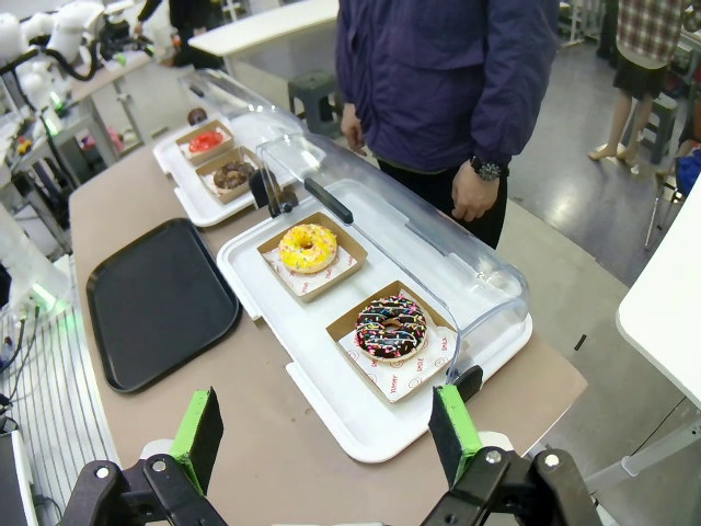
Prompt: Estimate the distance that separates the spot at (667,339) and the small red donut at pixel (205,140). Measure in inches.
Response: They're about 42.0 inches apart.

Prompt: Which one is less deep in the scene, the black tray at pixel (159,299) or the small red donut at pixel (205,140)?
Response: The closer one is the black tray.

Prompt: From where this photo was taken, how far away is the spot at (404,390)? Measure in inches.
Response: Depth: 18.6 inches.

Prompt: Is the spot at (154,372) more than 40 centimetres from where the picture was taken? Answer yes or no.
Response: yes

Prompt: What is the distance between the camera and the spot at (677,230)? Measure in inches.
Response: I'd estimate 23.3 inches.

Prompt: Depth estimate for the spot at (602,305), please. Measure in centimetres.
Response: Roughly 144.1 centimetres from the viewpoint.

